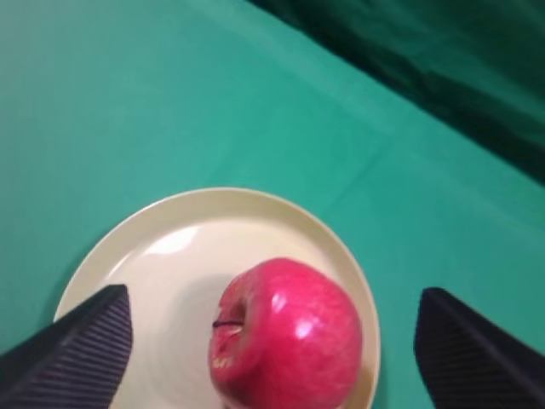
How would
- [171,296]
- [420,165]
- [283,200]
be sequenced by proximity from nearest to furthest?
1. [171,296]
2. [283,200]
3. [420,165]

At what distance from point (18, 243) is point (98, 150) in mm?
86

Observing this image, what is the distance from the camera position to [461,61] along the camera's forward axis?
0.352m

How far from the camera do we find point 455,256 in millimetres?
298

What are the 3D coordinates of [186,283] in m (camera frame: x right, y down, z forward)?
(-0.054, 0.055, 0.269)

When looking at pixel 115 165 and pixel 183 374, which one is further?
pixel 115 165

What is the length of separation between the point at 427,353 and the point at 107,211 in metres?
0.249

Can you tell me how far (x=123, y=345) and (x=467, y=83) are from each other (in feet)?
1.162

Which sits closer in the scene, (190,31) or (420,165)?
(420,165)

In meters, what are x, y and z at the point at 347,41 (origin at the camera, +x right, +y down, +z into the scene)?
(0.074, -0.151, 0.409)

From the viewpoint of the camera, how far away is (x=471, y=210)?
1.043ft

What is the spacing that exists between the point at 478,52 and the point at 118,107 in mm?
292

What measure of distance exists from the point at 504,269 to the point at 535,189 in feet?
0.263

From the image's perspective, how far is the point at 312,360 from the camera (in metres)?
0.172

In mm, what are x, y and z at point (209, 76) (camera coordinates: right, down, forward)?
(-54, -107, 370)

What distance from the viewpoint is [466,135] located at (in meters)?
0.355

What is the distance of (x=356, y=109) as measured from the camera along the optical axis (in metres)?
0.361

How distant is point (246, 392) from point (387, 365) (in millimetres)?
116

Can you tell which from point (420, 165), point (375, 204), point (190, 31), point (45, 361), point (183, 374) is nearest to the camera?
point (45, 361)

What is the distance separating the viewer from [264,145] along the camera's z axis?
335 millimetres

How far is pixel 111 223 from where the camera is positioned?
0.291 metres

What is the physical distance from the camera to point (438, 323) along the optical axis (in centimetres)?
9.6
